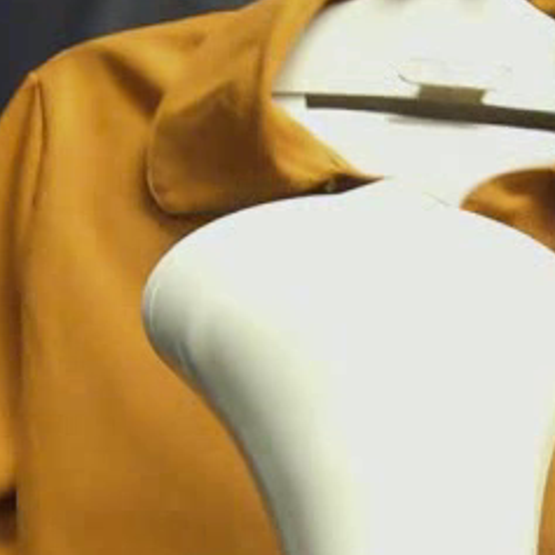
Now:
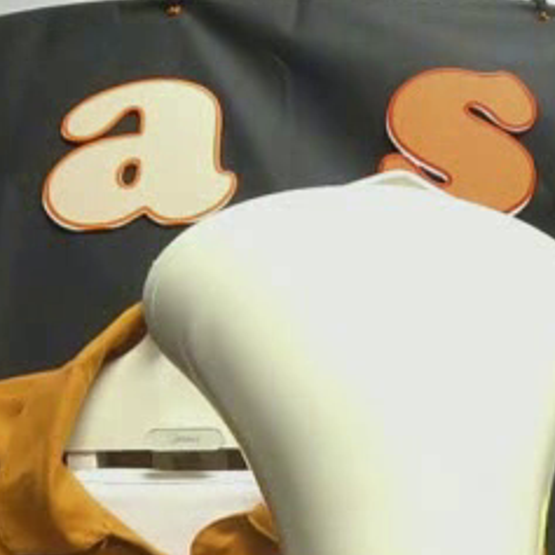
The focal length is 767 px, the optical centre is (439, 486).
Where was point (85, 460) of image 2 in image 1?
[293, 101]
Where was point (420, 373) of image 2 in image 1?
moved
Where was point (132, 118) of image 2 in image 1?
out of view
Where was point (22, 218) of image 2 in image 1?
out of view
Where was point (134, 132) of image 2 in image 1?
out of view
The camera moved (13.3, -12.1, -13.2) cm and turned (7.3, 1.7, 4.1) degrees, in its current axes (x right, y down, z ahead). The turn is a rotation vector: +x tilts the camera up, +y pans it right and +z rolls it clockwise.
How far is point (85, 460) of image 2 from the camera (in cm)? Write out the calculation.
Match in image 1: (293, 101)
Lens distortion: too large to triangulate
Depth ≈ 42.0 cm
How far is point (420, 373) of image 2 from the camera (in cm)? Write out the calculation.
Match in image 1: it moved, so can't triangulate
Depth ≈ 11.2 cm
